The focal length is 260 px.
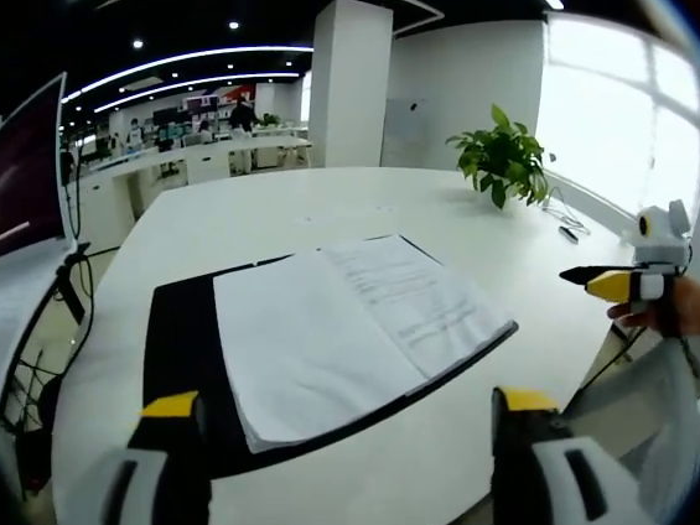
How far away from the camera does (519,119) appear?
74.63 inches

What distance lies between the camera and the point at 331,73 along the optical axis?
2272mm

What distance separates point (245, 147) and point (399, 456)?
2459 mm

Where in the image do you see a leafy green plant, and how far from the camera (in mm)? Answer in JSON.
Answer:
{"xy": [507, 165], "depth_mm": 726}

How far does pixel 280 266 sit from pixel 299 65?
7.185m

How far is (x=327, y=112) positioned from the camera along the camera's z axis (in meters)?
2.509

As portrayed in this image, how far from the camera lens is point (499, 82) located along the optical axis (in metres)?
1.929

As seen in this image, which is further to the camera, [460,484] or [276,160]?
[276,160]

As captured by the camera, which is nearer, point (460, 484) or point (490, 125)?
point (460, 484)

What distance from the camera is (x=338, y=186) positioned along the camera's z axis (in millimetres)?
876

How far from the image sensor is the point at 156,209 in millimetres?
672

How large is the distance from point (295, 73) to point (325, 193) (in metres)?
7.094

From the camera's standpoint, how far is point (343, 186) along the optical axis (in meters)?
0.880

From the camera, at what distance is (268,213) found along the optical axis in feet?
2.066

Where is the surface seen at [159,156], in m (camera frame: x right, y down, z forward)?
(-2.110, -1.214, 2.153)

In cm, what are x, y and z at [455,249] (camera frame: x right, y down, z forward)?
(22.4, -3.0, 52.5)

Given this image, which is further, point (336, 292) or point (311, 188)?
point (311, 188)

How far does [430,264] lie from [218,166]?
221.2cm
